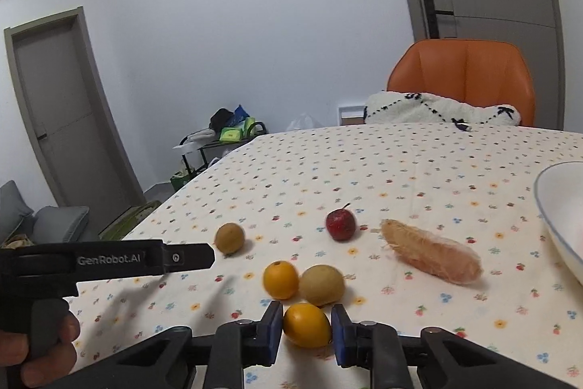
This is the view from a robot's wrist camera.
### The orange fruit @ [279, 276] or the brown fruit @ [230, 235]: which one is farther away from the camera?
the brown fruit

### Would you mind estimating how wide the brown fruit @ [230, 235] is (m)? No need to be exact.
0.03 meters

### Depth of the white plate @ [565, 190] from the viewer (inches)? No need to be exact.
7 inches

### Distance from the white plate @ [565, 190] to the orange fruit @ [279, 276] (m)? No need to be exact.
0.25 meters

